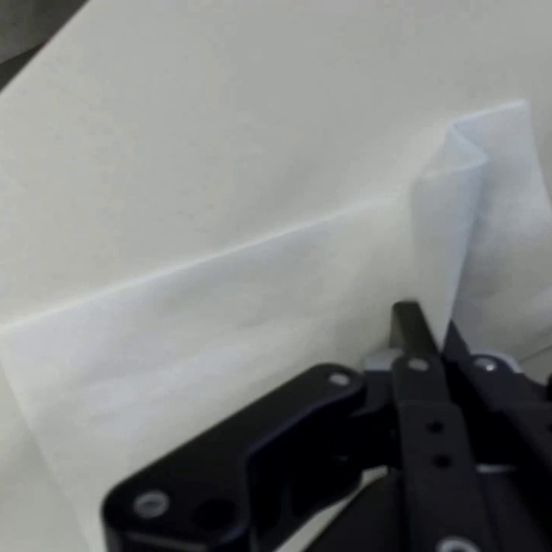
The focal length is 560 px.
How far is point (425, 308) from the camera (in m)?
0.166
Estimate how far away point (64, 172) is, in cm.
15.5
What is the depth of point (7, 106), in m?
0.150
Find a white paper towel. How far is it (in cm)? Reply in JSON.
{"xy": [135, 365], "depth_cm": 16.7}
